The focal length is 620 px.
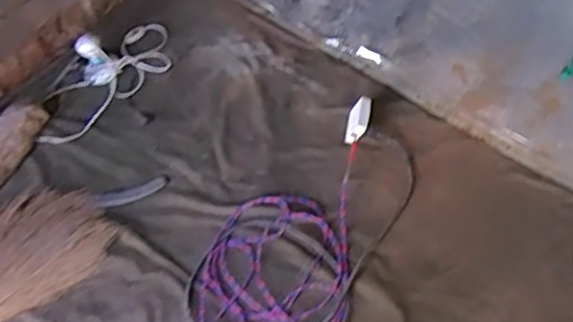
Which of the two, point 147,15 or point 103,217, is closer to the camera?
point 103,217

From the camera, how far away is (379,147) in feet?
4.82

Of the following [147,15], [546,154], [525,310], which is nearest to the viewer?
[525,310]

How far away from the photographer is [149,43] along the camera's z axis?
1.68 metres

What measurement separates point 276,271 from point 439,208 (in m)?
0.38

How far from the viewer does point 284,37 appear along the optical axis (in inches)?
64.11

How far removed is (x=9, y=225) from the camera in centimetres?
143.8

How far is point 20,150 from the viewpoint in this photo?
1.51 m

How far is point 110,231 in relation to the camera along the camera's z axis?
1.43m

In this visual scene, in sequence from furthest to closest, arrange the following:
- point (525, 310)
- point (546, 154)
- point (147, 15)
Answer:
point (147, 15) → point (546, 154) → point (525, 310)

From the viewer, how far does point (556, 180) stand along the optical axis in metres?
1.38

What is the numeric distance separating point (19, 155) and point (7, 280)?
28.3 centimetres

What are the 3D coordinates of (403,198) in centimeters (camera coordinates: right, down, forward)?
(27.4, 8.5, 140.1)

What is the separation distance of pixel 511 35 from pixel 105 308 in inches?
46.40

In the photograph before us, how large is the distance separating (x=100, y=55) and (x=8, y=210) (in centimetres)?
40.7

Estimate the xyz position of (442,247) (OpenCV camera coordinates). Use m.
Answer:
(0.349, 0.191, 1.345)

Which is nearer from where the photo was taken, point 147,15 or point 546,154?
point 546,154

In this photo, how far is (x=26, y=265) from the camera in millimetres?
1390

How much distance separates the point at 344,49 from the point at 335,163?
332 millimetres

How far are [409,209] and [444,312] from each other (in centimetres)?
23.6

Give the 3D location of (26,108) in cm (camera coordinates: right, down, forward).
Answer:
(-56.6, -12.5, 150.9)

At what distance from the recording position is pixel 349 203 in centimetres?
140.8

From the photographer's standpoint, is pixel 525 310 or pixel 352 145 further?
pixel 352 145
